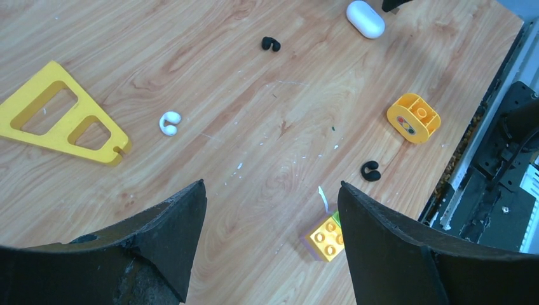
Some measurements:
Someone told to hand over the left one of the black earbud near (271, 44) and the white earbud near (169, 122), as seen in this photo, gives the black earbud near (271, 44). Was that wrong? yes
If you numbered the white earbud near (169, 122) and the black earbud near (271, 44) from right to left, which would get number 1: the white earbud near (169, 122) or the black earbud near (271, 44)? the black earbud
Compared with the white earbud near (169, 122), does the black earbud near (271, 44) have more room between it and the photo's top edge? no
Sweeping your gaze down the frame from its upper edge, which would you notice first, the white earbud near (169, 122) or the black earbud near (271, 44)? the black earbud
